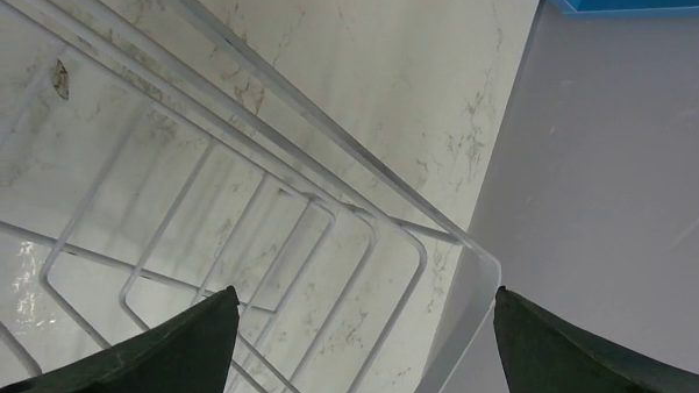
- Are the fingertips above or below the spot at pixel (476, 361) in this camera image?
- Above.
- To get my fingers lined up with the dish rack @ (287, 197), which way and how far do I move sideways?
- 4.2 centimeters to the left.
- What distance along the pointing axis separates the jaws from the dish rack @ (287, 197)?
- 9.6 centimeters.
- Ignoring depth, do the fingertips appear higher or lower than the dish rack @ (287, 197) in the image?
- Lower.
